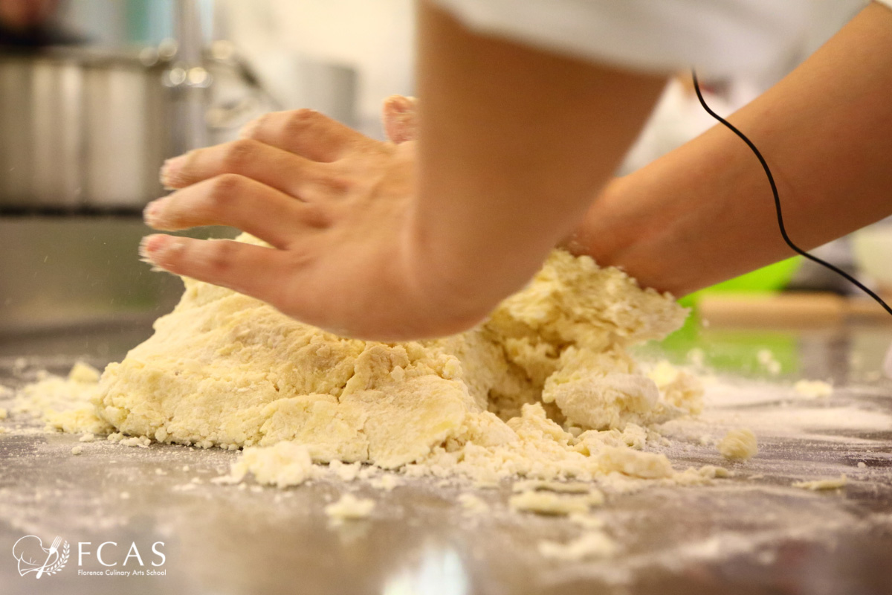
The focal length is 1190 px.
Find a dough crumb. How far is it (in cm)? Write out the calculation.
Pixel: (275, 465)
Edges: (217, 482), (312, 463)
Size in the image = √((312 − 217)² + (482 − 463)²) = 97 px
Physical size ≈ 4.5 cm
Distance = focal length × physical size / size in the image = 1190 × 4.5 / 97 = 55.2 cm
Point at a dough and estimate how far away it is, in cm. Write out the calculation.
Pixel: (412, 387)
Edges: (59, 423), (697, 383)
Size in the image = √((697 − 59)² + (423 − 383)²) = 639 px
Physical size ≈ 33.6 cm
Distance = focal length × physical size / size in the image = 1190 × 33.6 / 639 = 62.6 cm
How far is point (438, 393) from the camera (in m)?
0.593
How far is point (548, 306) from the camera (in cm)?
68.6
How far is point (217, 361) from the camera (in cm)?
63.4
